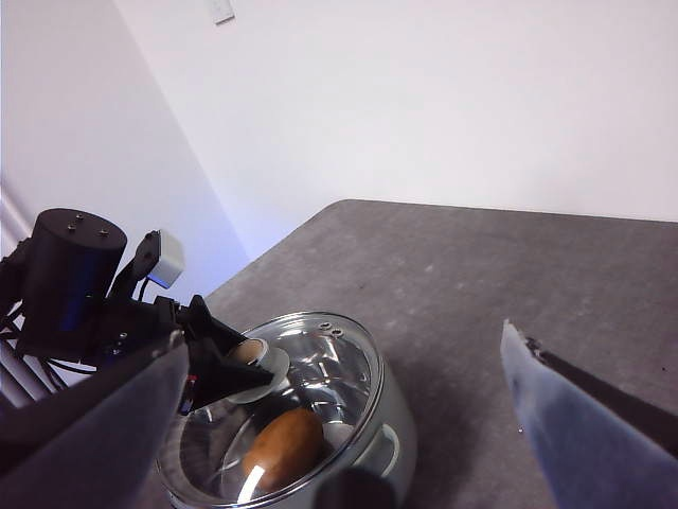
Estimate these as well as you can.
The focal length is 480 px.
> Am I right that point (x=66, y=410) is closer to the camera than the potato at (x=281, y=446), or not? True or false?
True.
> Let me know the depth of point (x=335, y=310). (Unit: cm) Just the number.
79.8
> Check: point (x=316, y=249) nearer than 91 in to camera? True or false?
True.
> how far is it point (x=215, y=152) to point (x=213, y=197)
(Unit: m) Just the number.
0.216
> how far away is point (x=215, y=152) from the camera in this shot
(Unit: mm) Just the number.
1513
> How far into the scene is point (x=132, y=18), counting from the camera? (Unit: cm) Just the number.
140.9
